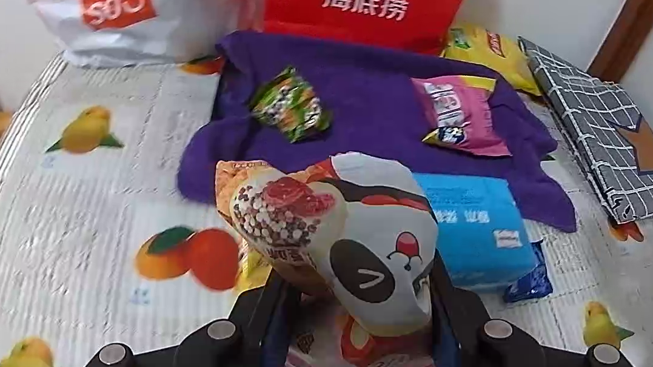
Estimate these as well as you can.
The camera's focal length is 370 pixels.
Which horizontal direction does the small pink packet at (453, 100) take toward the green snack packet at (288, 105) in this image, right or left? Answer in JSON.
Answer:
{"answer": "left"}
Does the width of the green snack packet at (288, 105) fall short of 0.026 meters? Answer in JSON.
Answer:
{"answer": false}
